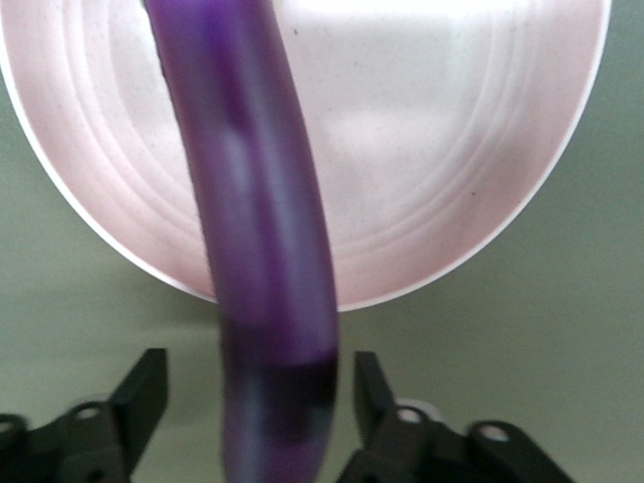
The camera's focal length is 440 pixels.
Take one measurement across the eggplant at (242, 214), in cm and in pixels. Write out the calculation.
Real size: about 4.0 cm
Edges: (200, 222), (320, 201)
Size in the image = sqrt((320 - 200)^2 + (222 - 201)^2) = 122 px
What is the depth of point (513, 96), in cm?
16.7
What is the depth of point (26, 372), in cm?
20.3
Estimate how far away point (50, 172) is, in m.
0.147
